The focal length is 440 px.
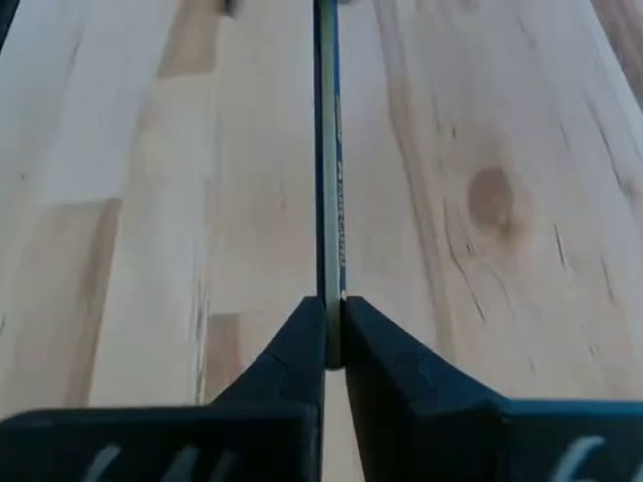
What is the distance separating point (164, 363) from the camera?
158mm

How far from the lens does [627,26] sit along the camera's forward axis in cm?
20.1

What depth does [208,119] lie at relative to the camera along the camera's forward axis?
0.204 meters

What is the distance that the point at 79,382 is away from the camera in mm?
158

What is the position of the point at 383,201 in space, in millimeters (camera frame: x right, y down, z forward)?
(25, -16, 177)

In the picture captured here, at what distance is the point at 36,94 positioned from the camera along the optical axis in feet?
0.734

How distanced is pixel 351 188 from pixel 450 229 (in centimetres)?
4.2

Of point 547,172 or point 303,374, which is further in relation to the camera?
point 547,172

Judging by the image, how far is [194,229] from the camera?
0.180 metres

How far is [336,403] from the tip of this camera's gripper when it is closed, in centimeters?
5.2

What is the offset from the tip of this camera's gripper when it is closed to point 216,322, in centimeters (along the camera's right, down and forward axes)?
(-4.4, 1.2, 5.3)

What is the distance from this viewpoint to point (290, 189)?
0.602 feet

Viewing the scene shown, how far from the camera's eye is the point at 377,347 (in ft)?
0.255

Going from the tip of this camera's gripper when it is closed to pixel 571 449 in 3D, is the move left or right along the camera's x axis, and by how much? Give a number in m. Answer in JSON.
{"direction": "right", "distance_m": 0.016}

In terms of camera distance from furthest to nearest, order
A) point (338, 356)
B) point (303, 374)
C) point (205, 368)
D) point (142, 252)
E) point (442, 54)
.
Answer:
point (442, 54), point (142, 252), point (205, 368), point (338, 356), point (303, 374)

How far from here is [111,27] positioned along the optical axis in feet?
0.788

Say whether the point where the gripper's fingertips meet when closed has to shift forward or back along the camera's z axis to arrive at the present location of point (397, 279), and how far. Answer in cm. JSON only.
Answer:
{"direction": "forward", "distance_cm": 5.3}

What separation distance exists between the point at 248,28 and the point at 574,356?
210 mm

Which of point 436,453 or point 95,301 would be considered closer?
point 436,453

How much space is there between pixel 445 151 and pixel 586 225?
59 millimetres

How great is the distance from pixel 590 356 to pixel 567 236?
0.043 metres

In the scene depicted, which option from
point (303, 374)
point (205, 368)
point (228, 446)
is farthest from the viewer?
point (205, 368)

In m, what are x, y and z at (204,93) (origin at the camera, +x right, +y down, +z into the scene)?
(-0.058, -0.073, 0.212)

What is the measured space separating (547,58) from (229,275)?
0.554 ft

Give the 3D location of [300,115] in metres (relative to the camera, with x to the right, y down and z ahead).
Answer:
(-0.010, -0.057, 0.199)

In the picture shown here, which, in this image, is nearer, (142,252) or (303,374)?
(303,374)

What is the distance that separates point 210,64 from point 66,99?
0.261ft
